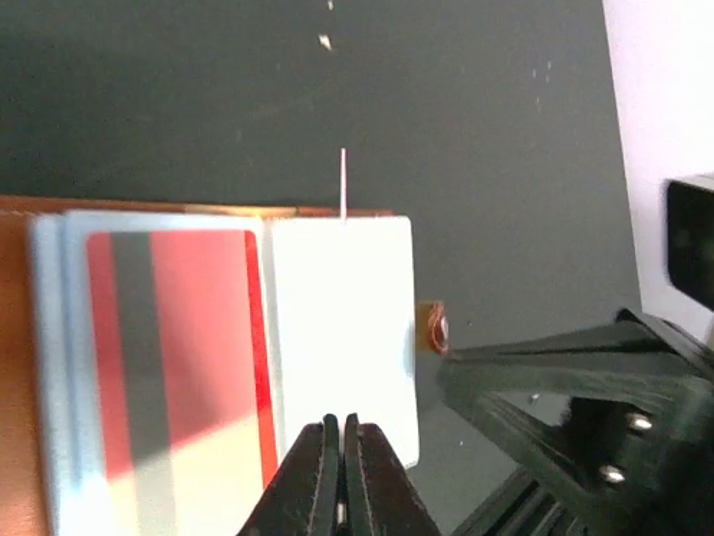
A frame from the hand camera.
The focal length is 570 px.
**Question:** Nearer to camera: the spot at pixel 170,148, or the spot at pixel 555,173?
a. the spot at pixel 170,148
b. the spot at pixel 555,173
**Answer:** a. the spot at pixel 170,148

**Question:** Depth reading at the spot at pixel 457,447?
a. 28.0 cm
b. 14.5 cm
**Answer:** a. 28.0 cm

**Question:** Please compute the straight-line distance between the spot at pixel 555,173 and the spot at pixel 140,349.
a. 17.9 cm
b. 36.9 cm
c. 157.6 cm
d. 76.3 cm
**Answer:** b. 36.9 cm

**Question:** Camera-to-spot at pixel 140,349 range?
a. 9.7 cm
b. 6.8 cm
c. 4.8 cm
d. 13.8 cm
**Answer:** d. 13.8 cm

**Question:** what is distance of the spot at pixel 595,16 to the camera
a. 30.1 cm
b. 57.9 cm
**Answer:** b. 57.9 cm

**Question:** Of the two, the spot at pixel 171,114 and the spot at pixel 378,16, which one is farther back?
a. the spot at pixel 171,114
b. the spot at pixel 378,16
**Answer:** b. the spot at pixel 378,16

